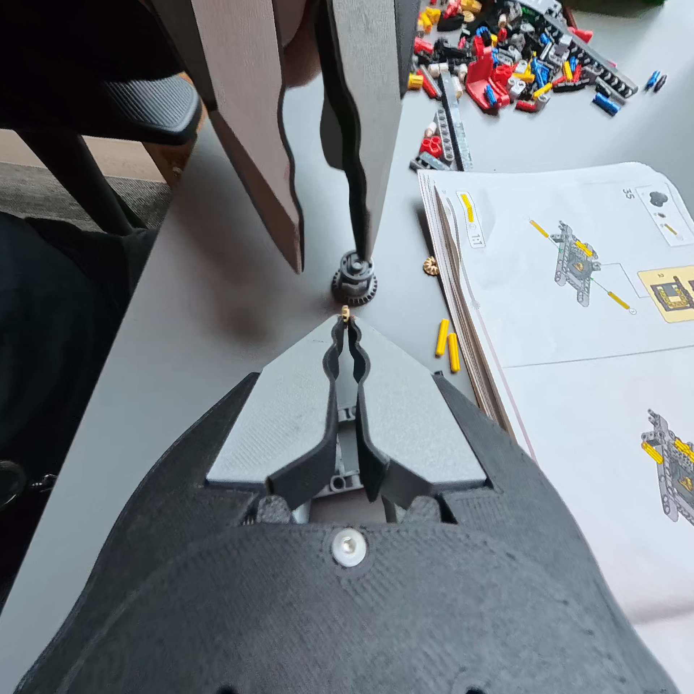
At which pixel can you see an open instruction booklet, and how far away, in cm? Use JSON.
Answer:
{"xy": [563, 300], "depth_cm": 18.7}

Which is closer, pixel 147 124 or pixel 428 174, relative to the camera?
pixel 428 174

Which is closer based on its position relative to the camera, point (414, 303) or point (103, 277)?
point (414, 303)

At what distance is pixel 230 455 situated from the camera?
0.069 m

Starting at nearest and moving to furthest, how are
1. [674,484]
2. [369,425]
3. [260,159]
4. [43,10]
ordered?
[369,425] → [260,159] → [674,484] → [43,10]

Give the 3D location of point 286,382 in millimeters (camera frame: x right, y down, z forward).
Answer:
(-19, 11, 92)

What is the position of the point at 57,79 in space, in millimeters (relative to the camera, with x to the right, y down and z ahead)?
(-215, -199, 216)

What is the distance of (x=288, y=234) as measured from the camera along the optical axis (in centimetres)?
12.3

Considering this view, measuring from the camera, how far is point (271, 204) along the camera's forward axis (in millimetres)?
116

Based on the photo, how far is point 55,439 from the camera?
0.197 meters

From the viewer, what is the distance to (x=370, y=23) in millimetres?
105

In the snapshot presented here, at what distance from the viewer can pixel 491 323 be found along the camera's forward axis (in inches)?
6.84

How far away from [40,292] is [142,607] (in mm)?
256

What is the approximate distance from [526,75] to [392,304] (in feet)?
0.814

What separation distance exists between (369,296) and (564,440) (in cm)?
13.1

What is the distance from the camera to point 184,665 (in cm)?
3.8

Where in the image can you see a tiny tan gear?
(344, 311)

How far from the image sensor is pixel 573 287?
0.191 m
